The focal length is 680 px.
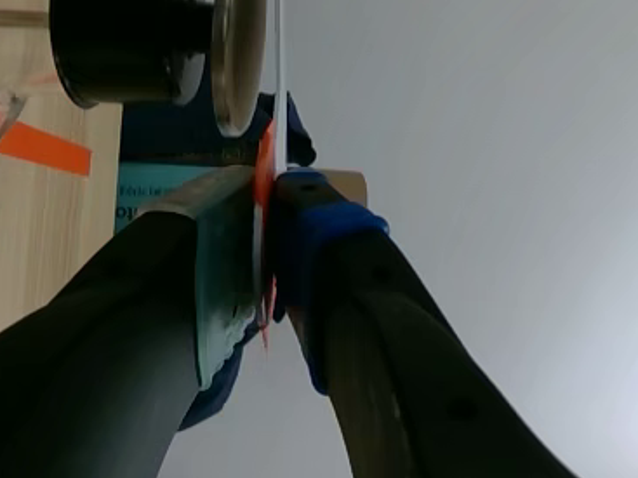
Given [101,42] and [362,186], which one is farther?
[362,186]

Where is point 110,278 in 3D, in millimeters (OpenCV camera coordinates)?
(-27, 5, 88)

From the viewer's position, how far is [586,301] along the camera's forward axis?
1320 mm

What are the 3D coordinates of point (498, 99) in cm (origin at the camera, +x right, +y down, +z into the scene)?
(27.6, -21.5, 102.8)

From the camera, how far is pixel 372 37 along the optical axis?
0.975m

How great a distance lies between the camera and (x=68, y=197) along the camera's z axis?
1.447 ft

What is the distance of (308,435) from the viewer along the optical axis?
5.748 ft

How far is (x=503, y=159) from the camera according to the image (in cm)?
110.4

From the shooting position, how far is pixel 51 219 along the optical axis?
419 mm

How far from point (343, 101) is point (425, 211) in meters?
0.264

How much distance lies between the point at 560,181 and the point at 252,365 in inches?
31.95

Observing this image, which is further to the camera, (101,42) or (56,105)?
(56,105)

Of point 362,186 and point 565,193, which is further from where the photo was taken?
point 565,193

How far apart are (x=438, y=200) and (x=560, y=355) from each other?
504 millimetres

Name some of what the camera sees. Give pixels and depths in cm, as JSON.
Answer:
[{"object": "metal plate", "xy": [239, 25], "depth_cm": 14.1}]

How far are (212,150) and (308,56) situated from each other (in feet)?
1.504

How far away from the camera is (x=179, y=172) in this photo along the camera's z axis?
60.1 cm

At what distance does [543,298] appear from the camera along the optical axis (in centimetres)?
132.3
